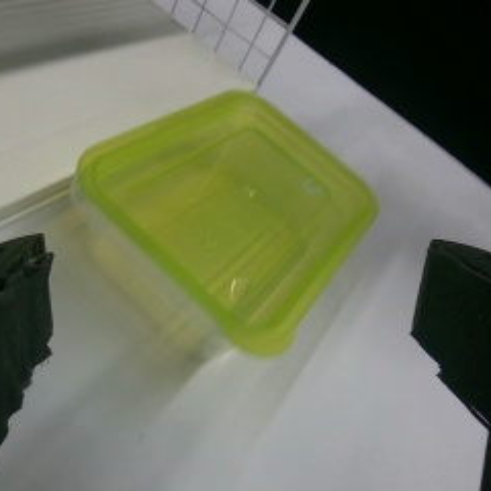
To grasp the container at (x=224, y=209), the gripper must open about 11 centimetres.
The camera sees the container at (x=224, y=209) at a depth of 27 centimetres.
